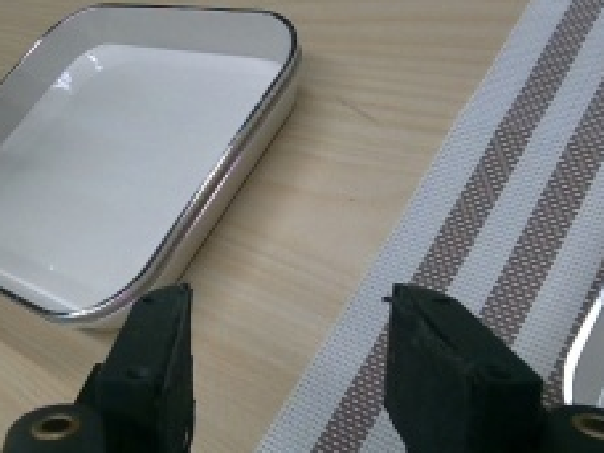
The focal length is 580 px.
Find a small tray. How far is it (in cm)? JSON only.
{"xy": [70, 194], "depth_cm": 25.2}
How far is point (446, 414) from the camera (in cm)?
7.1
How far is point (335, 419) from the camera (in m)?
0.163
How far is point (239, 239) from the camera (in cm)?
21.1
